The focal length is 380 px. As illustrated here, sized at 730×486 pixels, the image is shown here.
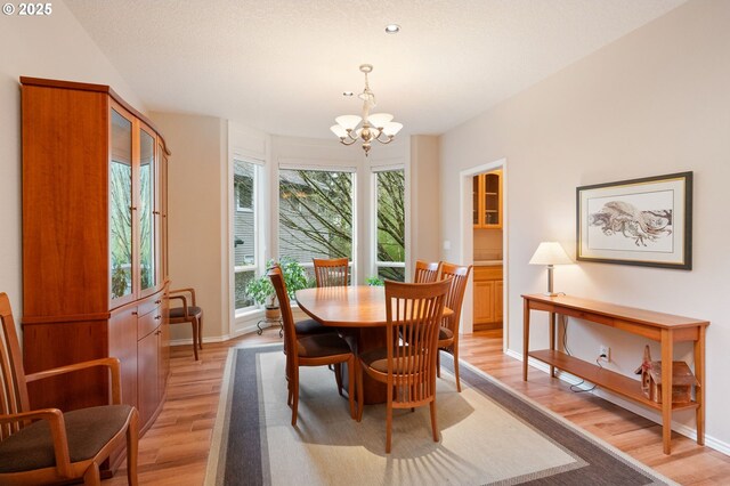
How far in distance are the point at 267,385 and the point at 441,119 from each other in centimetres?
360

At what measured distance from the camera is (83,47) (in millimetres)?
2693

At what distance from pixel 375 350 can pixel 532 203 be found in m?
2.26

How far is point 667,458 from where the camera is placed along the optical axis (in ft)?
7.20

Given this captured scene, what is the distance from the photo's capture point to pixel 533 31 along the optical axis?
272 centimetres

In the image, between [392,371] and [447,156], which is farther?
[447,156]

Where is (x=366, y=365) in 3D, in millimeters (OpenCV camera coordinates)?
(11, 798, 2480)

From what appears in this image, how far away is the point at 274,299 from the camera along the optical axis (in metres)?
5.16

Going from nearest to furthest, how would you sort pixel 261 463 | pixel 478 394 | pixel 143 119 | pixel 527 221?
pixel 261 463 → pixel 143 119 → pixel 478 394 → pixel 527 221

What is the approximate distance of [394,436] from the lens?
96.0 inches

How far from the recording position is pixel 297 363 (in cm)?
260

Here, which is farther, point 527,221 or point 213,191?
point 213,191

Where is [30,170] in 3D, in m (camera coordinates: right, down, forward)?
(-1.72, -0.37, 1.96)

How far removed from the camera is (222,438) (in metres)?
2.42

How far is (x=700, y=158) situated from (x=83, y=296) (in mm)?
3667

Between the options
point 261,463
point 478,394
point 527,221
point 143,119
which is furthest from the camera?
point 527,221

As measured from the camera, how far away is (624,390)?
2.51 metres

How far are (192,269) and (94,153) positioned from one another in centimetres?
272

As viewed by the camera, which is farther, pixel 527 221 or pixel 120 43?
pixel 527 221

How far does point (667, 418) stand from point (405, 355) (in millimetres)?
1573

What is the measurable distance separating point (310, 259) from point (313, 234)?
386 millimetres

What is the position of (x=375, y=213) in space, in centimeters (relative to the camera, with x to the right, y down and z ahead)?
(17, -45, 589)

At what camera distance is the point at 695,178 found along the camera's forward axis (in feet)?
7.82
